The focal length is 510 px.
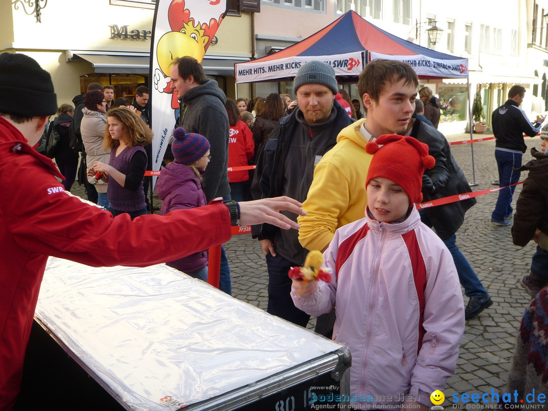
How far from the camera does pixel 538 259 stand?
418cm

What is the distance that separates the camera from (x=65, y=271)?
2.50 m

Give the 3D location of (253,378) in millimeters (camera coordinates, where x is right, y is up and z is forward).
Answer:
(-59, -502, 1478)

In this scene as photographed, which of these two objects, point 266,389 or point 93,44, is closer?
point 266,389

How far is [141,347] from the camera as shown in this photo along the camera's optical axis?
171 cm

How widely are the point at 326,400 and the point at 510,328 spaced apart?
308cm

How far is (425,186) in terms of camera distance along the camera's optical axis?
3.13m

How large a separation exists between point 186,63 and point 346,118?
1.89 metres

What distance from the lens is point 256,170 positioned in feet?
11.3

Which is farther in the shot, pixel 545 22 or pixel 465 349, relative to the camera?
pixel 545 22

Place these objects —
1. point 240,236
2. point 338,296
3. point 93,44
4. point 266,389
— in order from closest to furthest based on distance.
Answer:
point 266,389 < point 338,296 < point 240,236 < point 93,44

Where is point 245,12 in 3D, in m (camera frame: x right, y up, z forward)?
(-0.89, 6.09, 16.14)

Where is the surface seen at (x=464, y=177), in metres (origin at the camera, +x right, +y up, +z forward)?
(1.46, 0.21, 3.93)

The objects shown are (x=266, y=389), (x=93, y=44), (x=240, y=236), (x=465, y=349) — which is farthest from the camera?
(x=93, y=44)

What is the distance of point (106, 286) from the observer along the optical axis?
227cm

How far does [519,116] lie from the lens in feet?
25.5

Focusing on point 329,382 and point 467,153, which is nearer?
point 329,382

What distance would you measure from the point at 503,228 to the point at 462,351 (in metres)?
4.19

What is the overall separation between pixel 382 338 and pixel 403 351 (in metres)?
0.09

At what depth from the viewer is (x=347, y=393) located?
169cm

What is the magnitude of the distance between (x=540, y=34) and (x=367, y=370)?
1603 inches

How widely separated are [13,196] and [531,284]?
13.6ft

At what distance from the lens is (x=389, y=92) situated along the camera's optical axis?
240 centimetres
